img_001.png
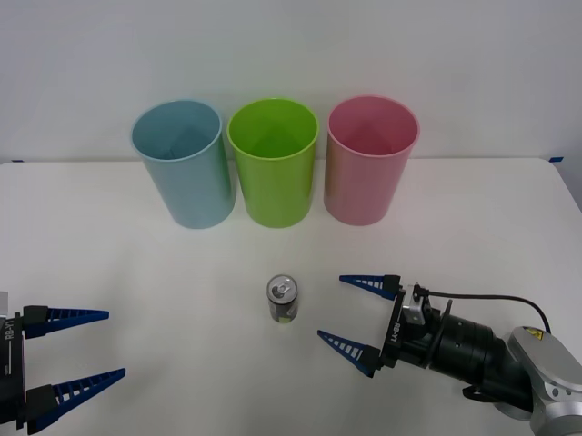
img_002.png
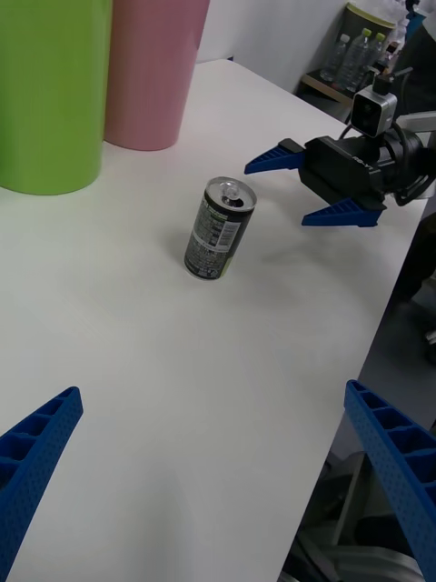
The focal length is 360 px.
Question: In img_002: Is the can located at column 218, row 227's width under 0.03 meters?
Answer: No.

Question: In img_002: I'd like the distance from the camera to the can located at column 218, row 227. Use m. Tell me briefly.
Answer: The depth is 0.35 meters.

